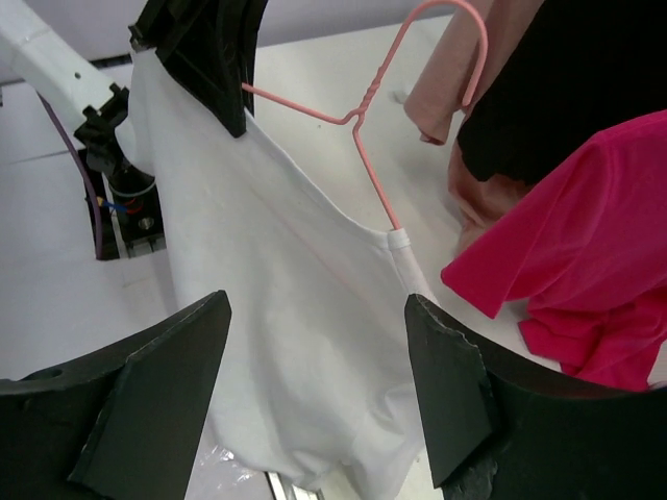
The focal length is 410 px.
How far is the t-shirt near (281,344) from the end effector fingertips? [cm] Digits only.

26.3

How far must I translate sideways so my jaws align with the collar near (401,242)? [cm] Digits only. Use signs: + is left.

-5.3

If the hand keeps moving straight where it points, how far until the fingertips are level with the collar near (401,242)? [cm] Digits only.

10.5

